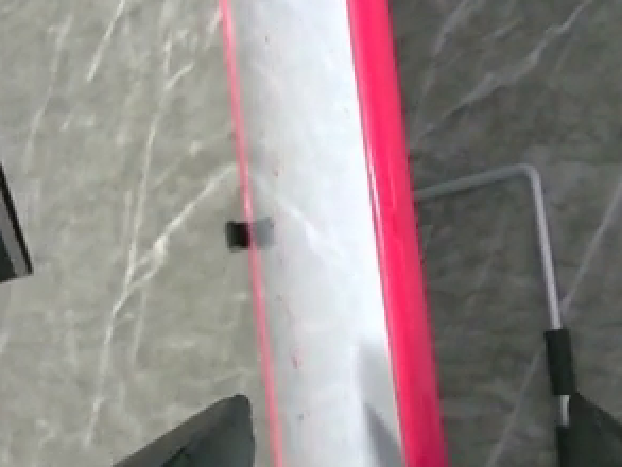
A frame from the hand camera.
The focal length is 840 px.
From where this photo was taken, how far away is the point at 398,45?
A: 1.7 inches
B: 3.5 inches
C: 7.3 inches
D: 15.2 inches
D

How far apart, point to point, are the point at 395,274 and the point at 219,39?
A: 6.9 inches
B: 14.8 inches
C: 3.3 inches
B

Please tell me whether the point at 565,124 or the point at 32,368 is farther from the camera.
A: the point at 565,124
B: the point at 32,368
B

